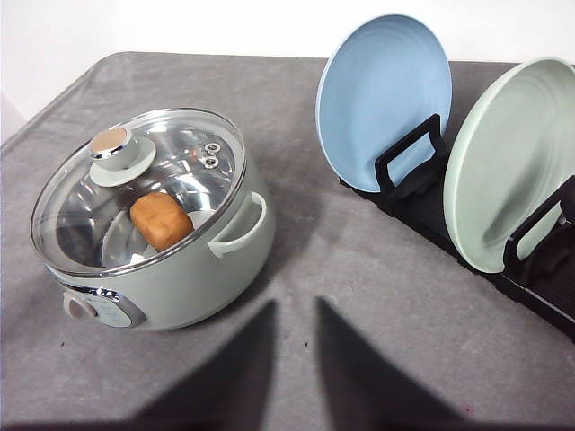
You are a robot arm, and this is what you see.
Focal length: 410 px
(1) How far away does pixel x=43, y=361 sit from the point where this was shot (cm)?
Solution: 48.2
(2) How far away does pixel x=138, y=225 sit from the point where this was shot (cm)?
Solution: 46.9
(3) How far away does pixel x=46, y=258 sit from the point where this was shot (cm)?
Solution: 40.2
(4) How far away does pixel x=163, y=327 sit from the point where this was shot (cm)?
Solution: 43.2
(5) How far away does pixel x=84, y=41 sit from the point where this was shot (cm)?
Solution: 103.1
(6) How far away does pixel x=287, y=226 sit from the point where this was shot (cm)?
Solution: 53.3
